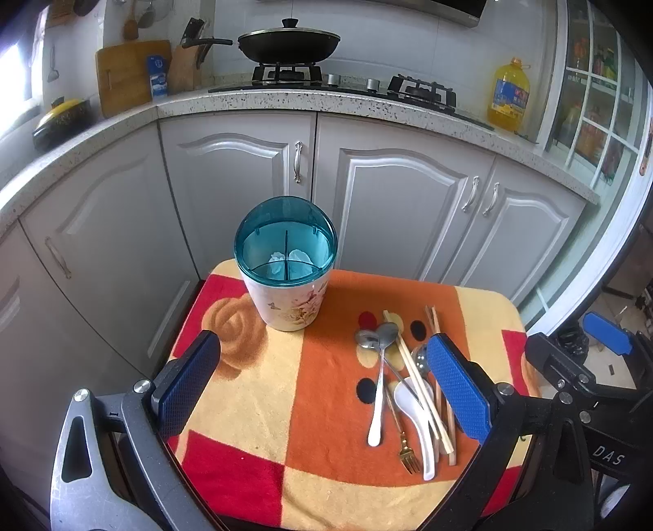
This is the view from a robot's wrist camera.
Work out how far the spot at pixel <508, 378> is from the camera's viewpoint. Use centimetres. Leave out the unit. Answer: 29.0
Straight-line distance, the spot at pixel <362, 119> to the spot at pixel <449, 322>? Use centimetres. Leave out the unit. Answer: 44.3
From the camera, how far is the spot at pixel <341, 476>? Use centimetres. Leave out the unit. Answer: 20.8
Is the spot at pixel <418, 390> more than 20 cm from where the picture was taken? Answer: yes
